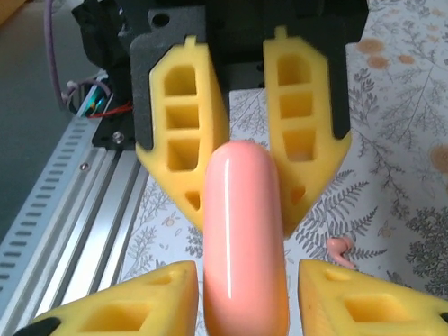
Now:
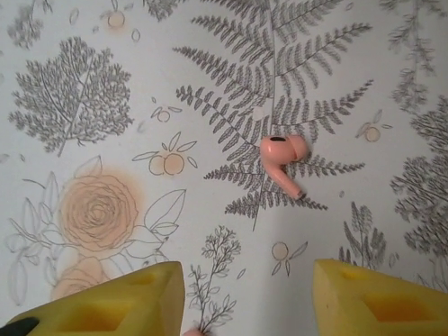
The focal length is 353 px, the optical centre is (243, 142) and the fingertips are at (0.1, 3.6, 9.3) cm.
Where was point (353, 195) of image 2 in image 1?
[386, 267]
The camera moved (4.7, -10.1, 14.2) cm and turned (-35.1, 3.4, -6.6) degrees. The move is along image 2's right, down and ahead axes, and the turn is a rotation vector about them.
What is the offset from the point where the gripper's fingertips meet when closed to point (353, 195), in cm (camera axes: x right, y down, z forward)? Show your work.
Match in image 1: (386, 267)
Lens distortion: small
Without the rotation = (386, 267) rotated by (35.1, -3.4, 6.6) degrees = (355, 57)
Parallax in y = 57 − 195 = -138 px
Pixels from centre = 57 − 142 = -85 px
Depth = (focal length × move down − pixels from centre × move ahead) / parallax = (353 × (-10.1) − (-85) × 14.2) / (-138) = (-3565.3 − (-1207)) / (-138) = -2358.3 / (-138) = 17.1 cm
Right of the camera = (x − centre x) × depth / focal length = (353 − 243) × 17.1 / 353 = 5.3 cm
Down from the camera = (y − centre y) × depth / focal length = (195 − 142) × 17.1 / 353 = 2.6 cm
Offset = (right, down, depth) − fingertips = (5.3, 2.6, 17.1) − (0.1, 3.6, 9.3) = (5.2, -1.0, 7.8) cm
Between the fingers? no
